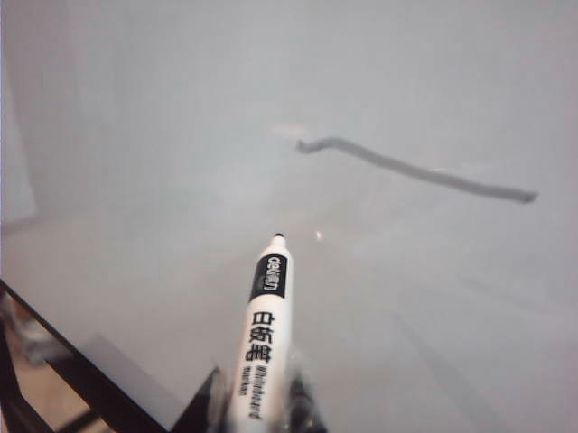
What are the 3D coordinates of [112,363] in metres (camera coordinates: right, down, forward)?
(-0.222, 0.182, 0.505)

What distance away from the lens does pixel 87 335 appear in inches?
20.88

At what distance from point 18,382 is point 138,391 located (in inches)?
14.69

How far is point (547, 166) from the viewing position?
0.199 metres

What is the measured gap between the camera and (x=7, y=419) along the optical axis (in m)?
0.675

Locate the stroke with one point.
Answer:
[424, 171]

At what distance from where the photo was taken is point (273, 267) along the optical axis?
0.469 feet

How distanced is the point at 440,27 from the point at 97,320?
1.594 feet

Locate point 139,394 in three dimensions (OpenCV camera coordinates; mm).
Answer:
(-180, 210, 482)

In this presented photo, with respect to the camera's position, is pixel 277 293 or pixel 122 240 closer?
pixel 277 293

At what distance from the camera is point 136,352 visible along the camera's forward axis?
465mm

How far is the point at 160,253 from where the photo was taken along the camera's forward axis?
0.403m

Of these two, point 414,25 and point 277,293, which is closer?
point 277,293

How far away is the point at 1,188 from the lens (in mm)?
591

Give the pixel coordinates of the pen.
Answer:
[263,335]

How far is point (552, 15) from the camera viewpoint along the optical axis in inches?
7.43

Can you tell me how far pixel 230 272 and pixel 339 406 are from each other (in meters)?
0.134

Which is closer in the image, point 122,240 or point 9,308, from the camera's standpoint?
point 122,240

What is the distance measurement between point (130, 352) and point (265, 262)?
1.306ft
